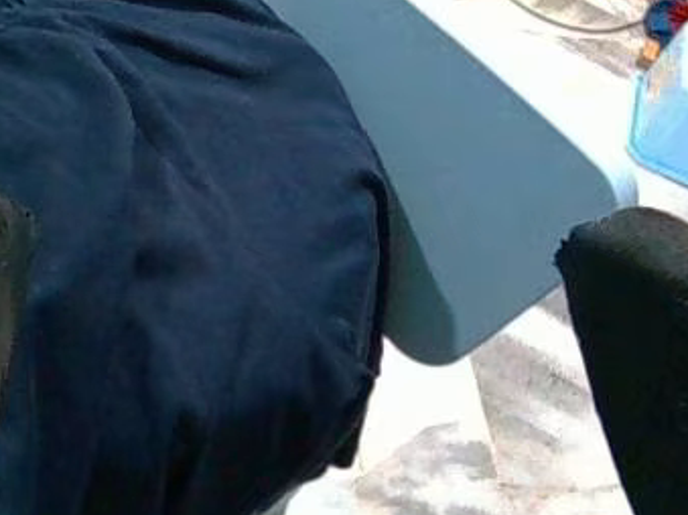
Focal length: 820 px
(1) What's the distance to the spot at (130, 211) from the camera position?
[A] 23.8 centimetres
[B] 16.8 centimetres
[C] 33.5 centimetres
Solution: C
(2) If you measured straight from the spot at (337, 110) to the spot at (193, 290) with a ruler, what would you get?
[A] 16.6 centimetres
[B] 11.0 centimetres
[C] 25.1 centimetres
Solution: A
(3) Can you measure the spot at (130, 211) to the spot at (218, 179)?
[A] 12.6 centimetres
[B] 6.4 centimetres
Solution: B
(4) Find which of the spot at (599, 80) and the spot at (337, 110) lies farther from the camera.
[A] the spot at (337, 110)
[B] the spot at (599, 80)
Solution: B
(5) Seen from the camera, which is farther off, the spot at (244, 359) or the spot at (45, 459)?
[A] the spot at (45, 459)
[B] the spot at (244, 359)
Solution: B
